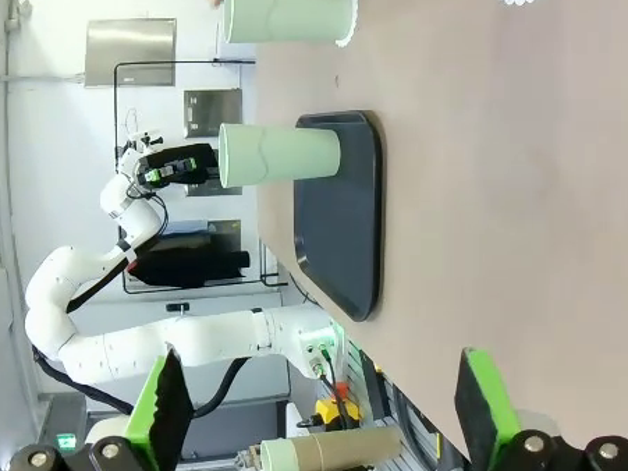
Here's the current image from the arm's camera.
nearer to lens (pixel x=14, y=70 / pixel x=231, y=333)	pixel x=231, y=333
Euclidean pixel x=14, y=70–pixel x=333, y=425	4.2 m
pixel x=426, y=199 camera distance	0.5 m
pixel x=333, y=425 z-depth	1.1 m
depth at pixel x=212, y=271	4.5 m
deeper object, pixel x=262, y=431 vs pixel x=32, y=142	pixel x=262, y=431
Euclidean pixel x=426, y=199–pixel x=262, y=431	5.4 m
